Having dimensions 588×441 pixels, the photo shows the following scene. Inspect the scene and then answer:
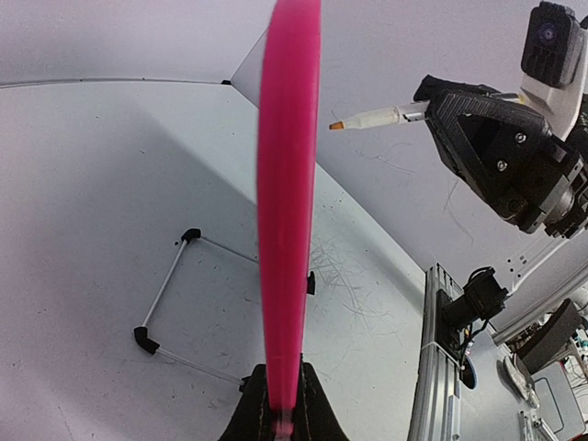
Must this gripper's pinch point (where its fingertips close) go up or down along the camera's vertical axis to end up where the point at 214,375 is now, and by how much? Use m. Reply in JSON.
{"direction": "down", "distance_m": 0.090}

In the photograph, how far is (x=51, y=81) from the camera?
0.378 metres

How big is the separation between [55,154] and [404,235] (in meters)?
0.737

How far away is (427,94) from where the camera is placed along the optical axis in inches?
5.64

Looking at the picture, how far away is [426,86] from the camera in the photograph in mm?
144

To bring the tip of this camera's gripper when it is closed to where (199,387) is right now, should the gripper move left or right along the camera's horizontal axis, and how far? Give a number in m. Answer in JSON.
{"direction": "left", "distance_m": 0.073}

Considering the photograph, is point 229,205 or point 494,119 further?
point 229,205

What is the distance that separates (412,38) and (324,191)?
42.3 centimetres

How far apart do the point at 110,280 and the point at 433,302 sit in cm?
60.6

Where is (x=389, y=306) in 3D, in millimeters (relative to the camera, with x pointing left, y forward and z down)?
(-179, 508, 159)

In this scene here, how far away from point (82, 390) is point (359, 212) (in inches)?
25.39

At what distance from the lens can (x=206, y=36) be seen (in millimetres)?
600

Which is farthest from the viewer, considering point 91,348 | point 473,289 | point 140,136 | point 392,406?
point 473,289

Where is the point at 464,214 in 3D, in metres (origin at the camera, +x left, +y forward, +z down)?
(-0.432, 0.674, -0.001)

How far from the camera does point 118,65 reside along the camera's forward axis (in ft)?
1.570

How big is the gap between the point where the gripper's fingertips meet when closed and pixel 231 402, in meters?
0.188

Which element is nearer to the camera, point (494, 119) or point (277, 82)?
point (277, 82)

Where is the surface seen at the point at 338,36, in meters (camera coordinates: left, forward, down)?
(-0.129, 0.676, -0.437)

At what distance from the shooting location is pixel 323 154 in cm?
76.8

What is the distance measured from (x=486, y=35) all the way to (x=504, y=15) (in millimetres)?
77

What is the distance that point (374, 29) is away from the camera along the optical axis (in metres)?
0.637

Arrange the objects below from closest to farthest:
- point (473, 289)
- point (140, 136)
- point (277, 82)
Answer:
point (277, 82)
point (140, 136)
point (473, 289)

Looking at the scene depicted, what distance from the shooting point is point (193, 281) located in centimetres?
30.6

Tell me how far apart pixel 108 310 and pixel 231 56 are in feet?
2.309

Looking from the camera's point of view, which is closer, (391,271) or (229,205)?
(229,205)

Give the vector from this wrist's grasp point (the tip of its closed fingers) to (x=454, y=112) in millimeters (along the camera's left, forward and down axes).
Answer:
(-87, 48, -105)

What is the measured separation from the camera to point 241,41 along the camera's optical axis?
0.712m
